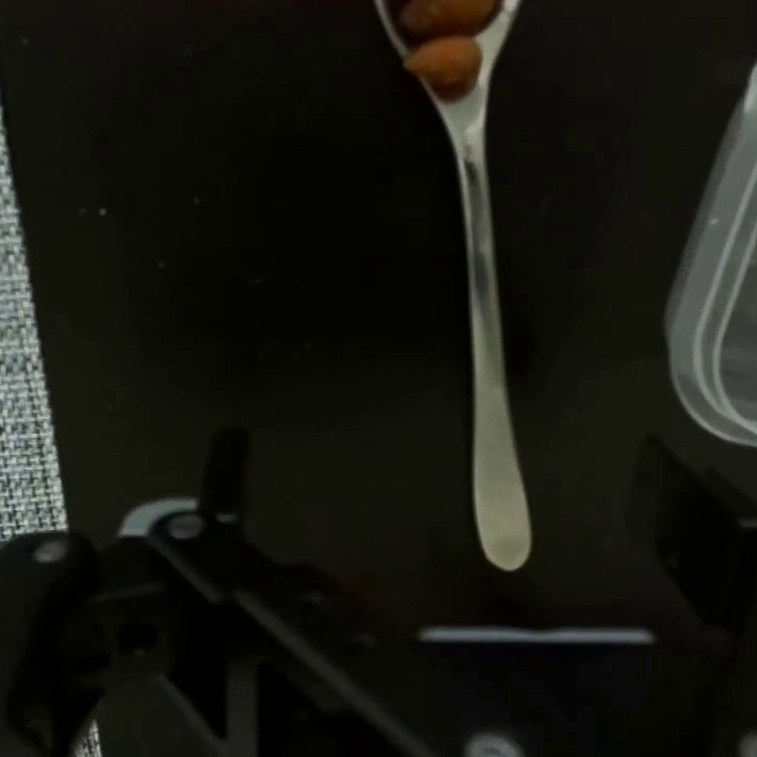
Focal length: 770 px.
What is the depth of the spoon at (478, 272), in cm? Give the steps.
True span ≈ 11.6 cm
Edges: (474, 86), (485, 554)
Span in pixels = √((485 − 474)² + (554 − 86)²) = 468 px
Distance = focal length × true span / span in pixels = 770 × 11.6 / 468 = 19.1 cm
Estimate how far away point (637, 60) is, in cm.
17.0
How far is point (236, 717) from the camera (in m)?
0.102
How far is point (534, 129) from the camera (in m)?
0.173
